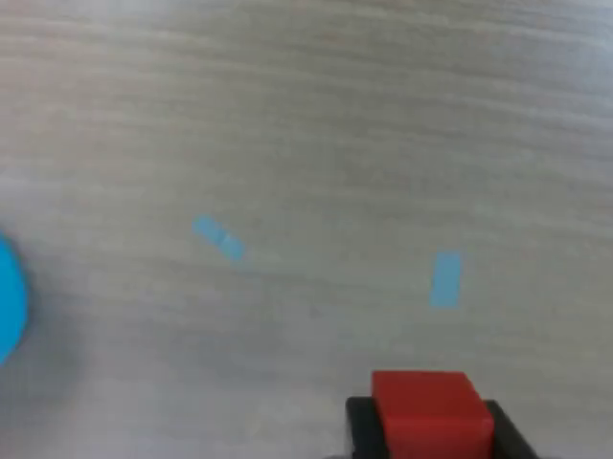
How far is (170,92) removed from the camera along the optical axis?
21.5 centimetres

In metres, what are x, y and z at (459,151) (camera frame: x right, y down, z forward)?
(0.057, -0.030, 0.220)

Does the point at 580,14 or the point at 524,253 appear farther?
the point at 524,253

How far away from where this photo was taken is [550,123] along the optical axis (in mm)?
216

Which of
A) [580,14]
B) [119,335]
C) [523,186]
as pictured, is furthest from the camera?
[119,335]

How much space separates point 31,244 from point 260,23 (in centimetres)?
12.5

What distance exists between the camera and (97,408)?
0.853ft

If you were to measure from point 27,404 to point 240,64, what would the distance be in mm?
175

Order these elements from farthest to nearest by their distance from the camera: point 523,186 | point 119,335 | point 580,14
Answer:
point 119,335, point 523,186, point 580,14

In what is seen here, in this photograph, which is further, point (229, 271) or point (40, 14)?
point (229, 271)

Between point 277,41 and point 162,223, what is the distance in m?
0.083

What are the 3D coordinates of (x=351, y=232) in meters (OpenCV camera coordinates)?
(0.018, 0.001, 0.231)

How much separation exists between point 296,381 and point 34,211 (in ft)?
0.417

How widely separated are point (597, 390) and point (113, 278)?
0.683ft

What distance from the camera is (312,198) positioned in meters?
0.227

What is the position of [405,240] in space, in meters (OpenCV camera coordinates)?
(0.040, 0.004, 0.232)

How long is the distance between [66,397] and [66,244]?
0.236 ft

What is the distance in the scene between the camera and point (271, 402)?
25.7cm

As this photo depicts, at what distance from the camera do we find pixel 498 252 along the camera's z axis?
0.232 m

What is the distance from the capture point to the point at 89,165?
22.4 centimetres

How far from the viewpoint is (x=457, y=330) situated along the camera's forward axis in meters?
0.244

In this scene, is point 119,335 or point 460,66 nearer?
point 460,66

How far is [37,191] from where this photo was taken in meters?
0.228
